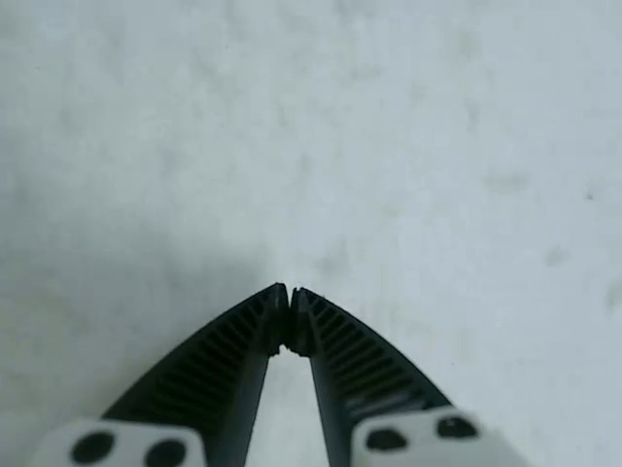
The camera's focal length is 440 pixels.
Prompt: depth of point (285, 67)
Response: 167 millimetres

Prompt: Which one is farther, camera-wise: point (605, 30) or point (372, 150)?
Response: point (605, 30)

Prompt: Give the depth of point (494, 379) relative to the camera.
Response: 195 millimetres

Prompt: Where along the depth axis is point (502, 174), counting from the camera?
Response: 195 millimetres

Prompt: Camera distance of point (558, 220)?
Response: 205 millimetres

